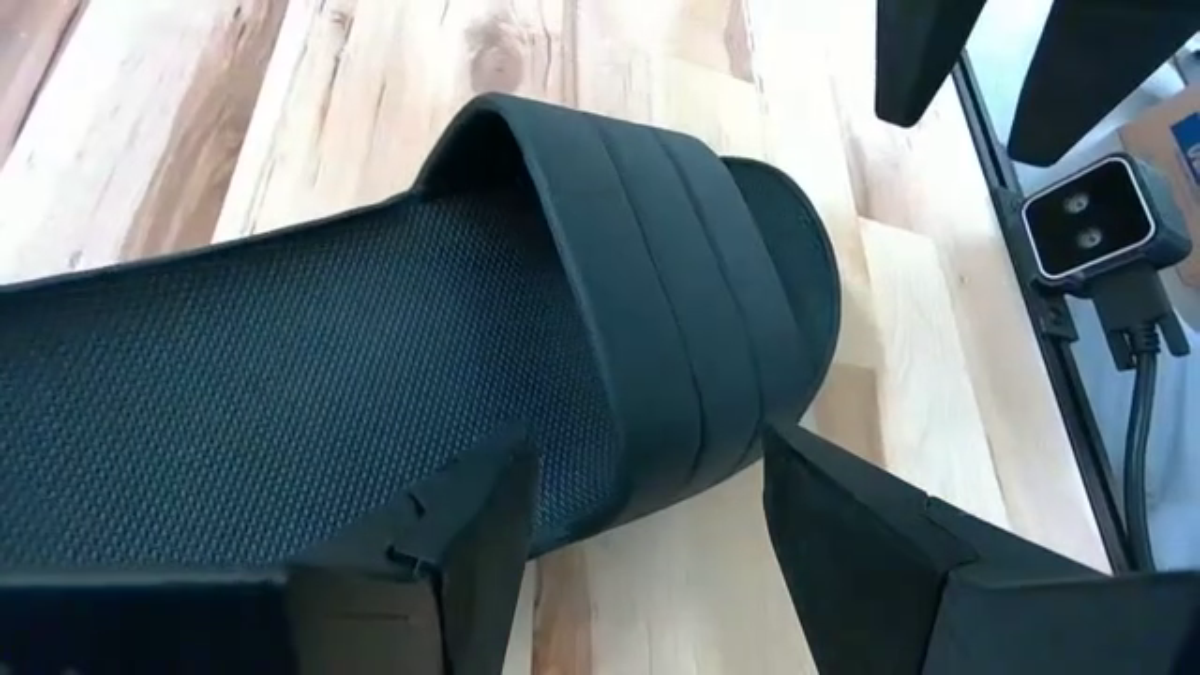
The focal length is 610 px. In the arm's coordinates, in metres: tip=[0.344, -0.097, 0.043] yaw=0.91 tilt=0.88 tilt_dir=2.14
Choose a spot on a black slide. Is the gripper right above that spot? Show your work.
Black slide: pixel (180, 377)
Going straight down, the gripper lands at: (631, 466)
Gap right in the picture ~ -0.088 m
Gap up in the picture ~ 0.019 m
Picture right, in the arm's axes = (cos(yaw), sin(yaw)) = (cos(0.91), sin(0.91)) = (0.614, 0.790)
Picture up, in the arm's axes = (-sin(yaw), cos(yaw)) = (-0.790, 0.614)
Move = gap right * picture right + gap up * picture up = -0.088 * (0.614, 0.790) + 0.019 * (-0.790, 0.614) = (-0.069, -0.058) m
Target = tip + move = (0.344, -0.097) + (-0.069, -0.058) = (0.275, -0.155) m
Distance to move = sqrt((-0.069)**2 + (-0.058)**2) = 0.090 m
Lined up (within 0.02 m)? 0.090 >= 0.02, so no
